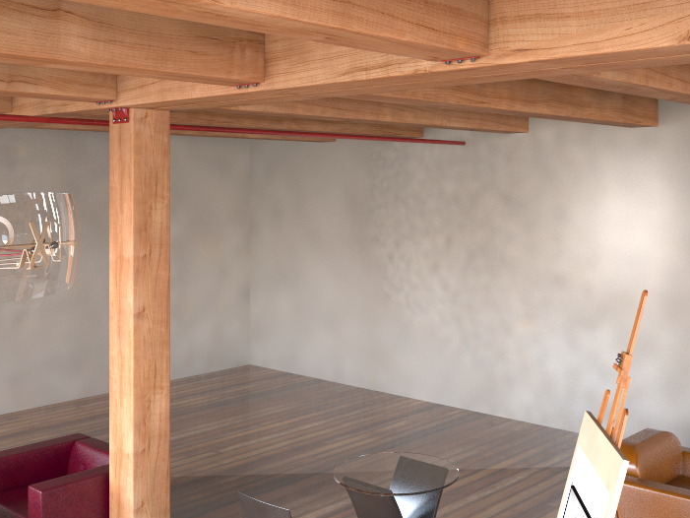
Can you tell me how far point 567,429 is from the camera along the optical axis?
917cm

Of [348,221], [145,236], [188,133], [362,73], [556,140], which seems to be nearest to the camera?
[362,73]

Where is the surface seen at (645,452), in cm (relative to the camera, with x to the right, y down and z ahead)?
(211, 135, 615)

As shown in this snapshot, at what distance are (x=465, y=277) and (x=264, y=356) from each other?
12.3 ft

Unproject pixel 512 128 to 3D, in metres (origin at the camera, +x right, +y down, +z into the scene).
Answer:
(1.75, -1.36, 8.98)

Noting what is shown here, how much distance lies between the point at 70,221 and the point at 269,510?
2.70m

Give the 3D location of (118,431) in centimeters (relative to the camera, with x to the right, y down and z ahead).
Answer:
(-151, 115, 609)

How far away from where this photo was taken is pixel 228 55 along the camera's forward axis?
14.7ft

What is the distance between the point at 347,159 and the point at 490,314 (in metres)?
2.84

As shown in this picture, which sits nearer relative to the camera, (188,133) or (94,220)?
(188,133)

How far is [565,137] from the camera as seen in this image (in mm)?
8911

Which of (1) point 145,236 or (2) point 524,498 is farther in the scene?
(2) point 524,498

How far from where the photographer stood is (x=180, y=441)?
29.7 feet

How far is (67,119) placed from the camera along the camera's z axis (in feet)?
20.9

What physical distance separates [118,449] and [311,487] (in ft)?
6.81

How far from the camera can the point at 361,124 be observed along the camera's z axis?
9.46 meters

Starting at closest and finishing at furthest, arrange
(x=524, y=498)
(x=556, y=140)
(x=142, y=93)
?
(x=142, y=93), (x=524, y=498), (x=556, y=140)

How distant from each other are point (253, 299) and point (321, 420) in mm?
3270

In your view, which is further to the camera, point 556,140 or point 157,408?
point 556,140

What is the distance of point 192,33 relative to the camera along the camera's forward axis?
4.32m

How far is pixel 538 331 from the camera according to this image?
9.32 metres

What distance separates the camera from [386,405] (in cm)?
1034

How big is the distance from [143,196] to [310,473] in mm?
3307
